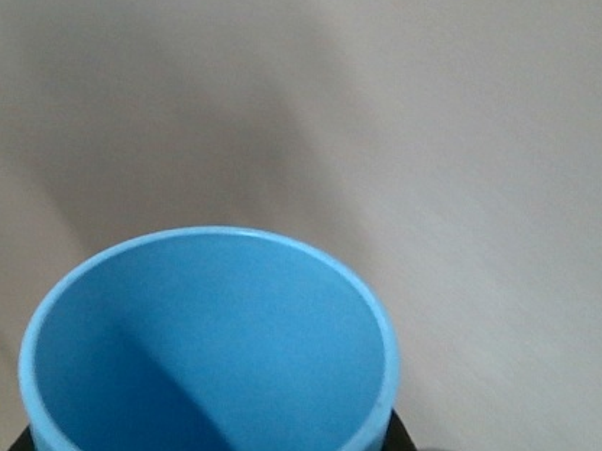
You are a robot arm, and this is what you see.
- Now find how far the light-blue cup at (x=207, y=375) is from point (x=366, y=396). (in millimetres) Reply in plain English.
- The estimated distance from the light-blue cup at (x=207, y=375) to point (x=366, y=396) is 51 millimeters.
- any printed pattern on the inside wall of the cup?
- no, plain with just a shadow
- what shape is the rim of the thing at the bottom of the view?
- round, looks oval from this angle
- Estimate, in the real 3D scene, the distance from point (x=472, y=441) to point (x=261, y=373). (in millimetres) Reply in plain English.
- Point (x=472, y=441) and point (x=261, y=373) are 139 millimeters apart.
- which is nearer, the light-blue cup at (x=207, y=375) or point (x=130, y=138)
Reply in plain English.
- From the camera's viewpoint, the closer of the light-blue cup at (x=207, y=375) and point (x=130, y=138) is the light-blue cup at (x=207, y=375).
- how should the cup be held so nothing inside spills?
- upright, with a gentle grip
